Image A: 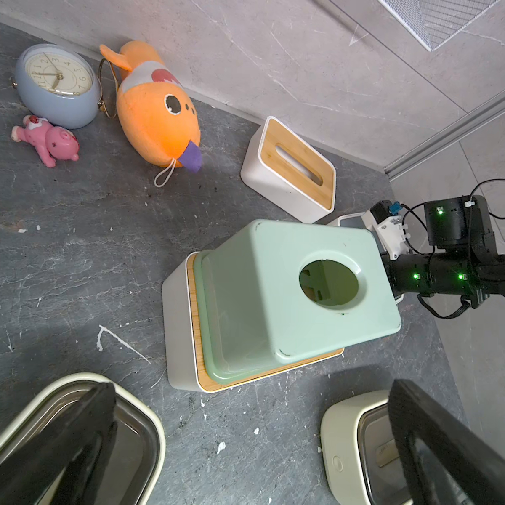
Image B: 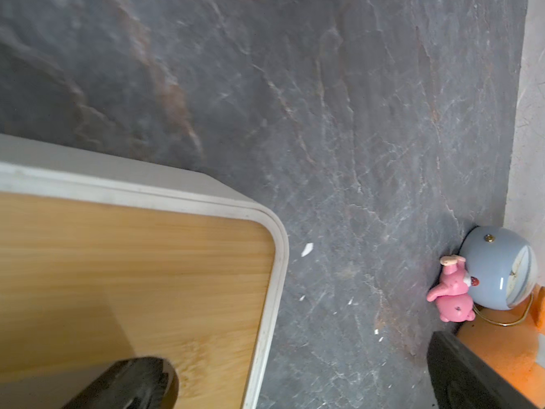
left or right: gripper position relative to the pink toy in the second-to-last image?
Right.
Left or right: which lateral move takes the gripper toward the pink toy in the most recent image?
Right.
